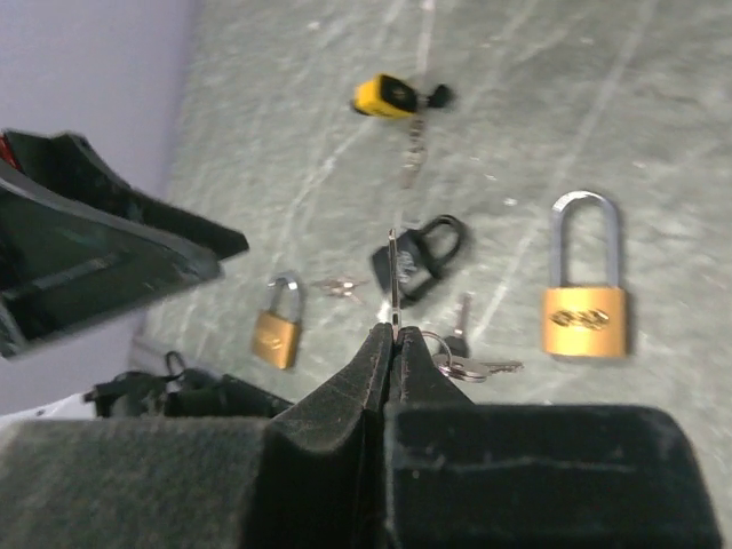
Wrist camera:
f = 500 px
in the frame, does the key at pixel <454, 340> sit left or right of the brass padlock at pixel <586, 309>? left
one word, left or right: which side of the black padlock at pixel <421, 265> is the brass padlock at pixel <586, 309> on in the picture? right
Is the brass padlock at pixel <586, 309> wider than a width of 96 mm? no
